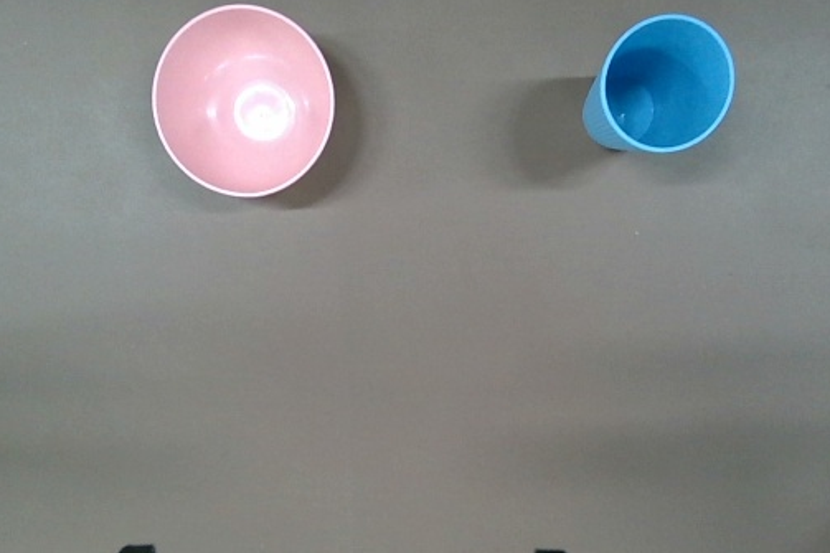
So which one is bigger in real life, the blue cup at x=662, y=89 or the pink bowl at x=245, y=89?
a: the pink bowl b: the blue cup
-> a
hey, in this photo is the blue cup at x=662, y=89 on the left or right side of the pink bowl at x=245, y=89?
a: right b: left
-> a
